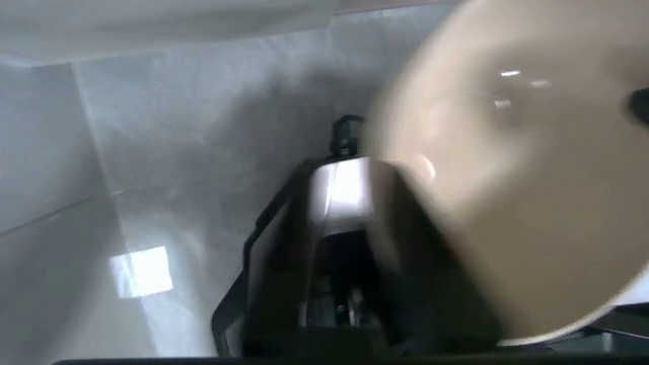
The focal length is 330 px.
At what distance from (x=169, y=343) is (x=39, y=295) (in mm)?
355

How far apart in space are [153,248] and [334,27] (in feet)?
1.758

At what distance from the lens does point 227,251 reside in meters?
0.673

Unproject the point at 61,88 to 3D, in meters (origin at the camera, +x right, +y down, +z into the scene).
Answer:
(-0.410, -0.151, 0.506)

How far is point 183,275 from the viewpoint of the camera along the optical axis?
0.670 m

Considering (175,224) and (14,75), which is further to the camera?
(175,224)

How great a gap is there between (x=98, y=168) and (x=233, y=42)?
324 millimetres

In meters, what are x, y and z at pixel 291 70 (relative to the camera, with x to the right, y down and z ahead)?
(-0.058, -0.204, 0.582)

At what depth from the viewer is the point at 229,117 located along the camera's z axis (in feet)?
1.929

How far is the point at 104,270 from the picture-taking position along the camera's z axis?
0.570 metres

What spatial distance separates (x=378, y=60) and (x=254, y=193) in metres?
0.340

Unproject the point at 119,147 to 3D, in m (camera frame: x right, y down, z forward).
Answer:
(-0.360, -0.067, 0.572)

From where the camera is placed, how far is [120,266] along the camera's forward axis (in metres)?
0.602

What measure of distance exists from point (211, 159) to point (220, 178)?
40 mm

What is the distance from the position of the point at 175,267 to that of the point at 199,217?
122 mm

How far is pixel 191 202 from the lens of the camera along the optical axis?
2.041ft

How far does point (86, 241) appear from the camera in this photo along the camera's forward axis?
53.4 cm

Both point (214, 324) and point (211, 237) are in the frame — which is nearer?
point (214, 324)

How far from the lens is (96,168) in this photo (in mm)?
570

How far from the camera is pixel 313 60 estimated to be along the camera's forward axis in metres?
0.584

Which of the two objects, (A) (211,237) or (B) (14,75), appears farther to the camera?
(A) (211,237)
